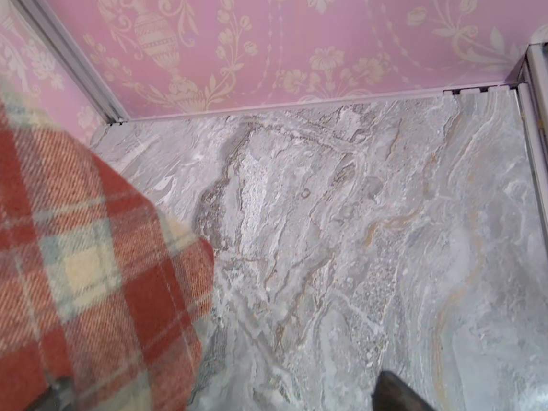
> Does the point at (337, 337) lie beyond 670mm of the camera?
No.
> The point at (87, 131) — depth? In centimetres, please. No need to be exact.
I'd say 65cm.
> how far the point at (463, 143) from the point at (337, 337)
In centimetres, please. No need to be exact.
Straight line: 26cm.
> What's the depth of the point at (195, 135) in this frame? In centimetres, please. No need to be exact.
It's roughly 55cm from the lens.
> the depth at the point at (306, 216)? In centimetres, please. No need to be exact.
It's about 41cm away.
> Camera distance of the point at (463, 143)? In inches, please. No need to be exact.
Around 16in.
